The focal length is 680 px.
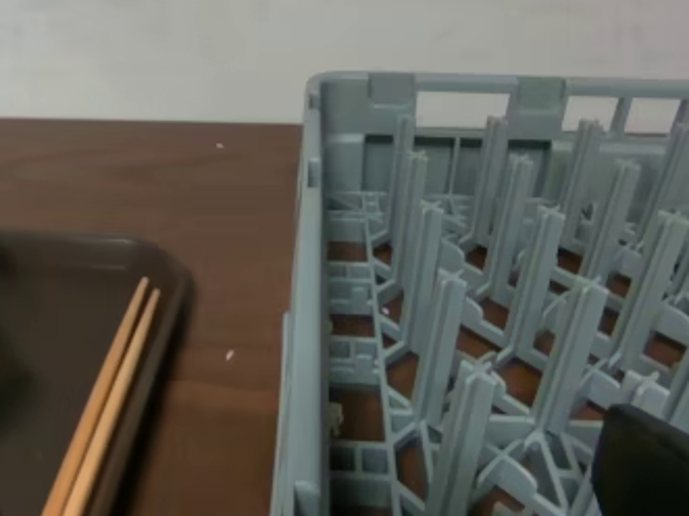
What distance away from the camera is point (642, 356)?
354 mm

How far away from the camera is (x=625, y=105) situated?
42.0 cm

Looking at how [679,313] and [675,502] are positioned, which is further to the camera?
[679,313]

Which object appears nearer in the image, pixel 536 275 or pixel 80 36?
pixel 536 275

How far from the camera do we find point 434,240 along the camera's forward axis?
0.31 metres

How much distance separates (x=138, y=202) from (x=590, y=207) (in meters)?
0.30

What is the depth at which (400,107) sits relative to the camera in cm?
42.8

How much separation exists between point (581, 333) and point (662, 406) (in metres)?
0.05

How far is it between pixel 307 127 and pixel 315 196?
0.08m

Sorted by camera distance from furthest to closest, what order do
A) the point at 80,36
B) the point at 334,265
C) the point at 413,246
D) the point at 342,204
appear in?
the point at 80,36 → the point at 342,204 → the point at 334,265 → the point at 413,246

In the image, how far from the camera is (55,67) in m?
0.56

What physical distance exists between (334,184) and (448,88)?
3.73 inches

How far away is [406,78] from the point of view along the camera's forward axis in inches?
16.48

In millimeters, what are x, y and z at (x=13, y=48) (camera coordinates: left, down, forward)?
(288, -183, 547)

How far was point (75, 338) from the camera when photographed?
347mm

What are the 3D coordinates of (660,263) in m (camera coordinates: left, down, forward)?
(-0.140, 0.002, 0.324)

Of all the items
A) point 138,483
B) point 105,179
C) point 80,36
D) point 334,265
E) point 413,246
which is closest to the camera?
point 138,483

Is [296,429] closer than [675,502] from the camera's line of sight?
No

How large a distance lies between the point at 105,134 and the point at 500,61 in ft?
1.12

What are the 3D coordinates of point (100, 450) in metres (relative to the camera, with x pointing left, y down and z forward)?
(0.103, 0.081, 0.277)

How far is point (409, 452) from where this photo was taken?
0.972 ft

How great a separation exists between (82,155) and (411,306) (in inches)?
12.68

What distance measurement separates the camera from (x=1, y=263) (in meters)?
0.40
